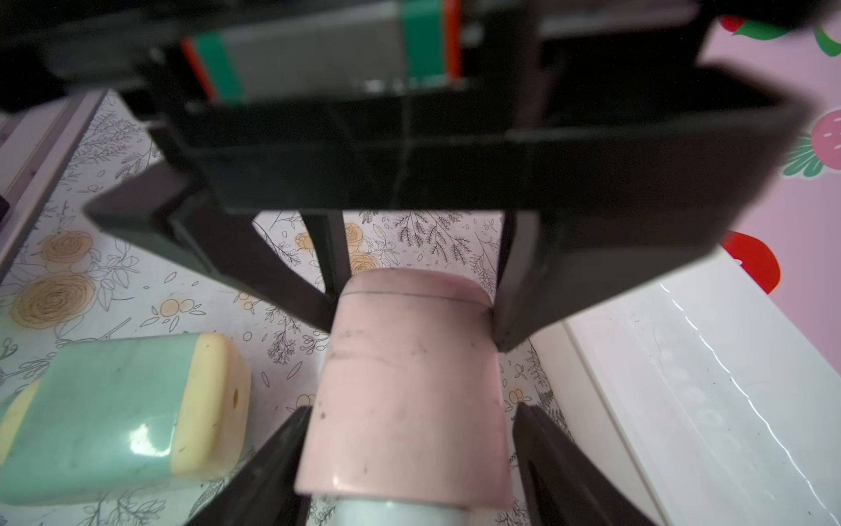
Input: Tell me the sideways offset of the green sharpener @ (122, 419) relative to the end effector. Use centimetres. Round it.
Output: 11 cm to the left
